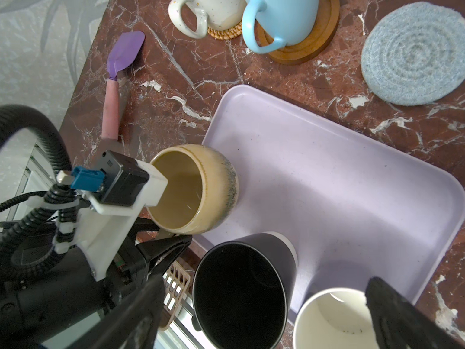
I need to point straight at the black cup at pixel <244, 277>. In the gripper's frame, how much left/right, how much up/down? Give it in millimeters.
19 millimetres to the left, 140 millimetres down
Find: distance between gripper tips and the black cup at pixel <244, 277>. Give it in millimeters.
about 178 millimetres
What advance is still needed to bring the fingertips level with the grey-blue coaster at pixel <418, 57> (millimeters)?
about 188 millimetres
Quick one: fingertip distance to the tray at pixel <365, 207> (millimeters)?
about 185 millimetres
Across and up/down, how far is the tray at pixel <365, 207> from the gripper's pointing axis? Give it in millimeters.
121 millimetres to the right, 55 millimetres down
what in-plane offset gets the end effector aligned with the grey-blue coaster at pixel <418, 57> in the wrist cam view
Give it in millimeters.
174 millimetres to the right, 89 millimetres up
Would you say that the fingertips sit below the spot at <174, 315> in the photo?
no
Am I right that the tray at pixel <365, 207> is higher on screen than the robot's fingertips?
yes
